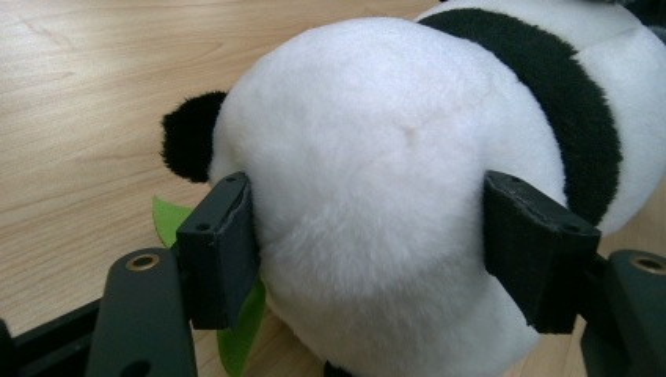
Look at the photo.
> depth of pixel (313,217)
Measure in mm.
93 mm or so.
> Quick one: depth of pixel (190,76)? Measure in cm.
Close to 21.5 cm.
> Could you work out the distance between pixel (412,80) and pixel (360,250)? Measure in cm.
The distance is about 5.2 cm.
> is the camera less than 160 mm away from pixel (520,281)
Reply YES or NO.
YES
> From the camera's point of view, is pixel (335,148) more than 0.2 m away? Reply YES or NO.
NO
